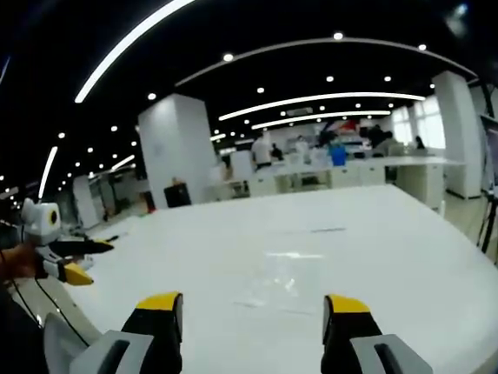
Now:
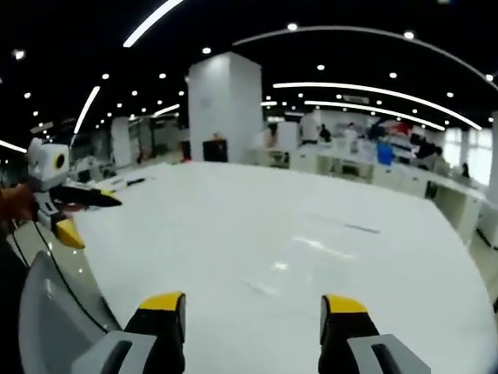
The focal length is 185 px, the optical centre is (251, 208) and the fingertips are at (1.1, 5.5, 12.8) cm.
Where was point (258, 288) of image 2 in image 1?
[247, 303]
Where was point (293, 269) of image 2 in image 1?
[275, 281]
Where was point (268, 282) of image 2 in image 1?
[254, 296]
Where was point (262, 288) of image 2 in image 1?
[251, 303]
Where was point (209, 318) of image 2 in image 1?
[207, 338]
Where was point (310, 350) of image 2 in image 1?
[310, 351]
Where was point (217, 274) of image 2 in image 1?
[208, 301]
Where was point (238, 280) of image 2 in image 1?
[228, 302]
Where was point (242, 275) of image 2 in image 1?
[231, 297]
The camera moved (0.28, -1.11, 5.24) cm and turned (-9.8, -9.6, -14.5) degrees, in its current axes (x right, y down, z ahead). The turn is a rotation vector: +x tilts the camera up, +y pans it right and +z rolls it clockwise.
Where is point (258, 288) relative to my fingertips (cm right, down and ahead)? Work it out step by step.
In image 1: (247, 303)
Lens distortion: too large to triangulate
Depth ≈ 32.2 cm
Right of the camera ≈ 1.4 cm
Down from the camera ≈ 14.9 cm
From the fingertips = (right, down, depth) − fingertips = (1.4, 14.9, 32.2) − (1.1, 5.5, 12.8) = (0.3, 9.4, 19.4) cm
Would closing now pinch that exact spot? no
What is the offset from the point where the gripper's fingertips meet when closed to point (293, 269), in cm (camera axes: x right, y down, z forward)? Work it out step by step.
In image 1: (275, 281)
Lens distortion: too large to triangulate
Depth ≈ 36.8 cm
Right of the camera ≈ 8.9 cm
Down from the camera ≈ 12.8 cm
From the fingertips = (right, down, depth) − fingertips = (8.9, 12.8, 36.8) − (1.1, 5.5, 12.8) = (7.8, 7.3, 24.0) cm
Would closing now pinch that exact spot? no
